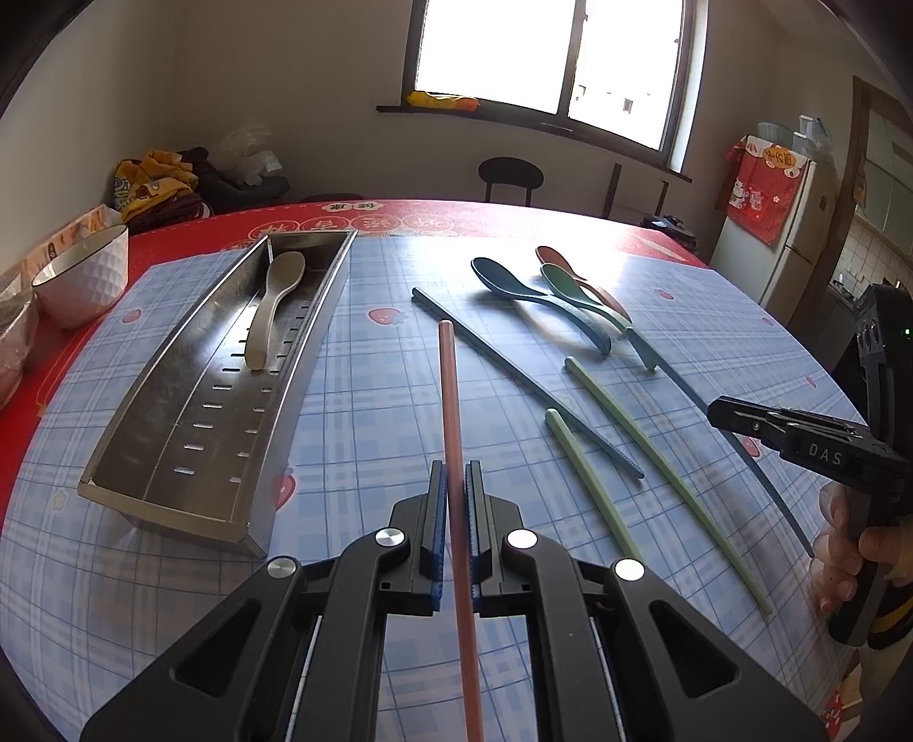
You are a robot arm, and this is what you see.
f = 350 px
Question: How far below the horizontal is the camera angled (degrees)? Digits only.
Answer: 40

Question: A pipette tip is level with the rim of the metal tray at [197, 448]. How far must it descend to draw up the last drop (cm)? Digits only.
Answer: 4.0

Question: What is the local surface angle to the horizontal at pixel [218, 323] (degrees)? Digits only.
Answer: 89

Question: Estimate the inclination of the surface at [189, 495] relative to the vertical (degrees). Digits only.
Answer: 89

